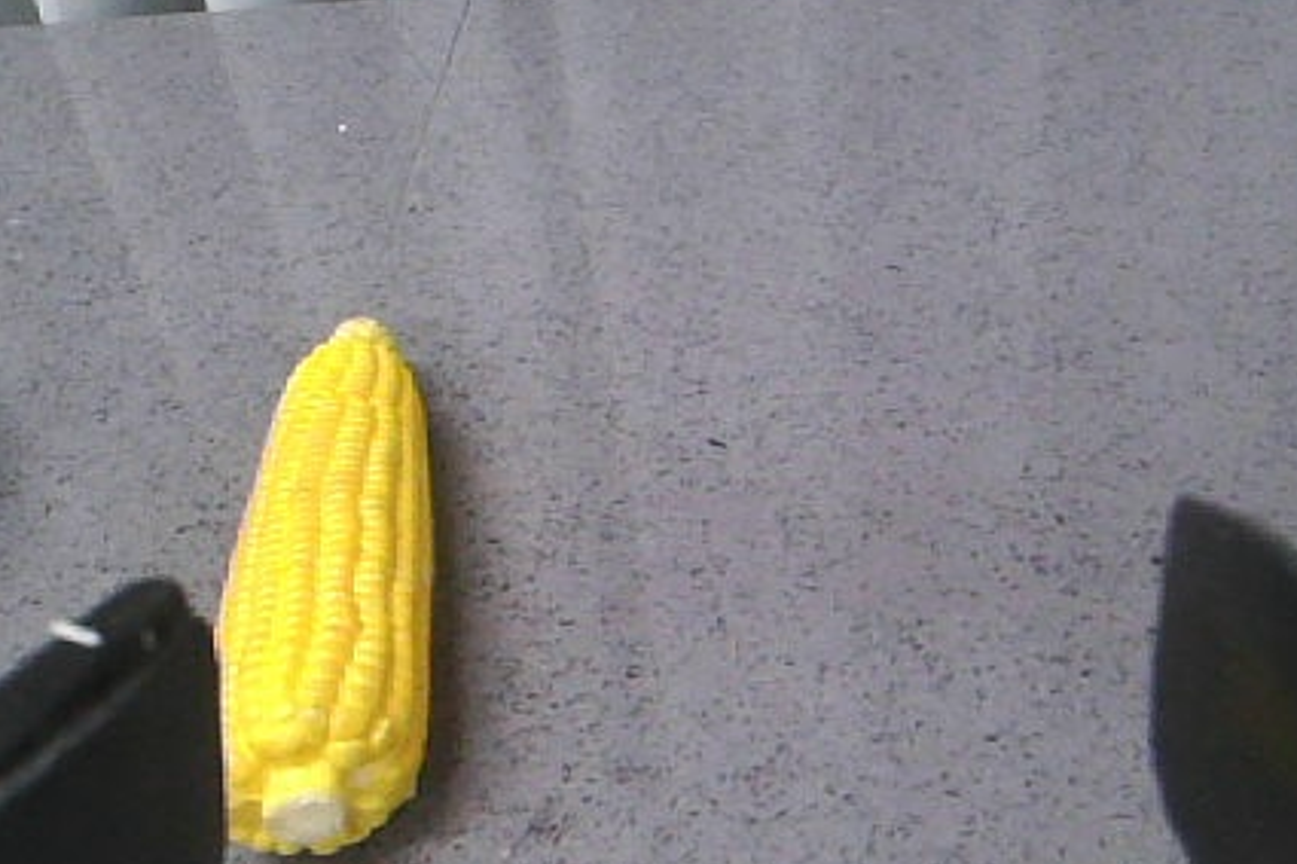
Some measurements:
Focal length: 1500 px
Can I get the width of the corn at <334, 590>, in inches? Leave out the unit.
1.9
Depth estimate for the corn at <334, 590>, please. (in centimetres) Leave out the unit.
34.3
